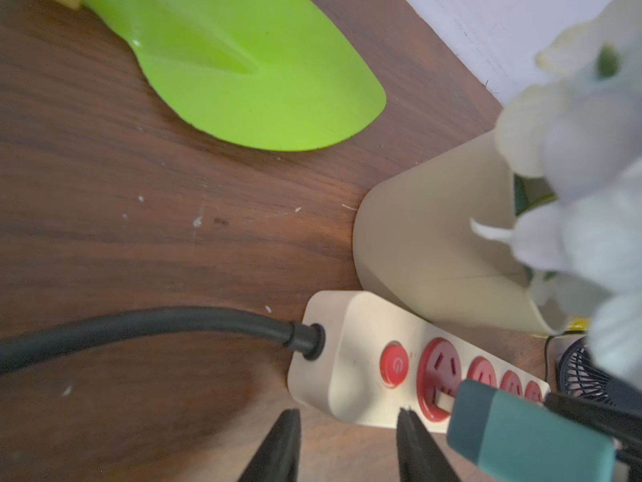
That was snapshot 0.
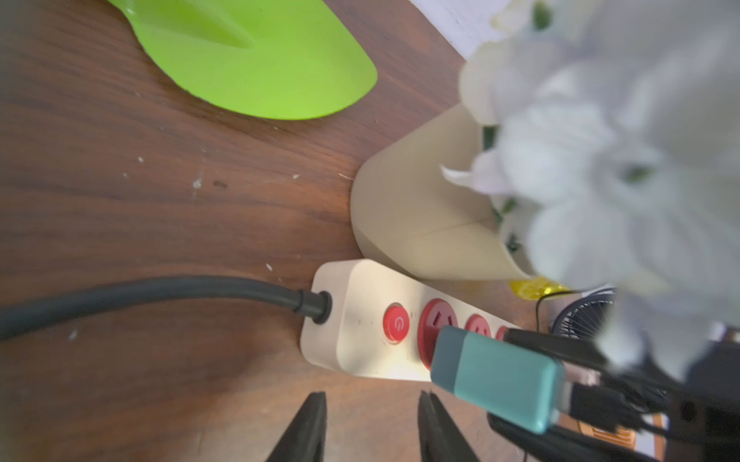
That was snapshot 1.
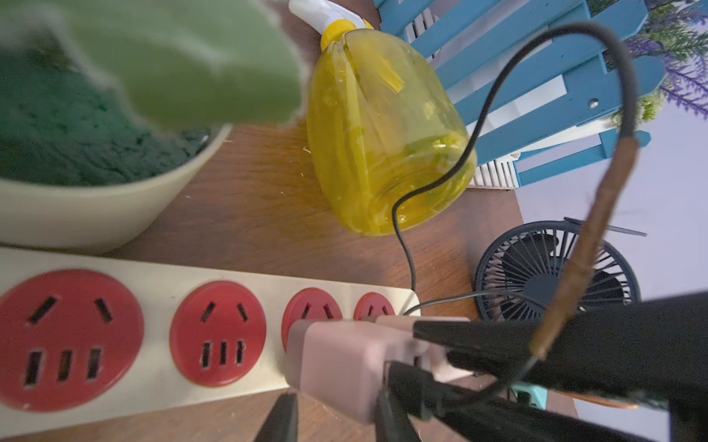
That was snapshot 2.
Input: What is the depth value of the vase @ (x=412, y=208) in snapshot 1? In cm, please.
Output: 11.8 cm
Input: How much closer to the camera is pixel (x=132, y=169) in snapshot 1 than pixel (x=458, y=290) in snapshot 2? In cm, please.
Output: 22.9 cm
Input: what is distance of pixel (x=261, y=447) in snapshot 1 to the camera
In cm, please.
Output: 10.8 cm
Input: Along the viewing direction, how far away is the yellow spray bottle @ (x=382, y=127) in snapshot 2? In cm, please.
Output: 17.2 cm
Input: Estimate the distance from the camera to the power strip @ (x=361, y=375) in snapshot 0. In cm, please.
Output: 10.3 cm
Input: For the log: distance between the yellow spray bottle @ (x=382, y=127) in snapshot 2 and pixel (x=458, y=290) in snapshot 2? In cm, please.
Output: 21.5 cm
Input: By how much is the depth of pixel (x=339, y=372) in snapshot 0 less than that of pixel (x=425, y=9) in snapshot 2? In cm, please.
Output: 22.1 cm
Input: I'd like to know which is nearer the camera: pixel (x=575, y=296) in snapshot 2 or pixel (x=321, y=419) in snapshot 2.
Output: Pixel (x=575, y=296) in snapshot 2
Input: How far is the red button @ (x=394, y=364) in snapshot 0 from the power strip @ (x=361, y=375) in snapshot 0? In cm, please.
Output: 1.6 cm
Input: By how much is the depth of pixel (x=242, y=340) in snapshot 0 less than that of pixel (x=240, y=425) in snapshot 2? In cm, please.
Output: 3.0 cm
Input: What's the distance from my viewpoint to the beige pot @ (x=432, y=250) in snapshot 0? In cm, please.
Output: 10.7 cm
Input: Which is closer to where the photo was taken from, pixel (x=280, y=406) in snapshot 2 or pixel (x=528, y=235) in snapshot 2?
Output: Pixel (x=280, y=406) in snapshot 2
